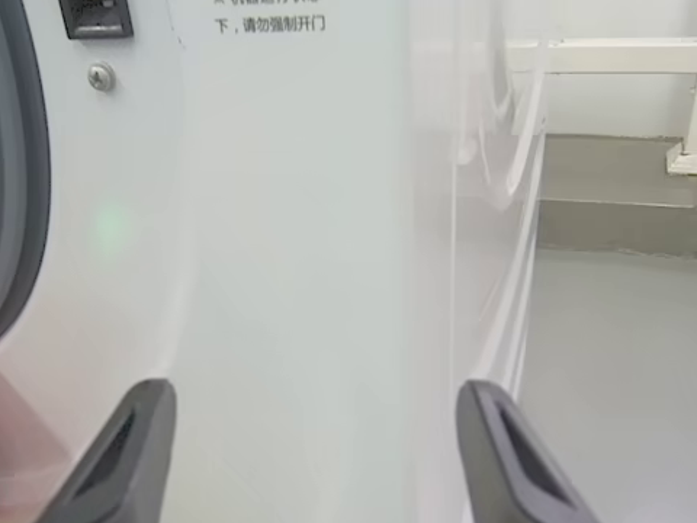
[request] Guess how far the spot at (235, 379) is from the lens. (Unit: centimetres) Round it. Write numbers in words.
[reply] Twenty-four centimetres.
[request] what is distance of the spot at (224, 135) to the camera
(Unit: centimetres) Round it. Write numbers in words.
[reply] Nineteen centimetres.
[request] How far from the spot at (182, 193) is the spot at (659, 378) (centimetres)? Round it. Write numbers in words.
[reply] Sixty-eight centimetres.
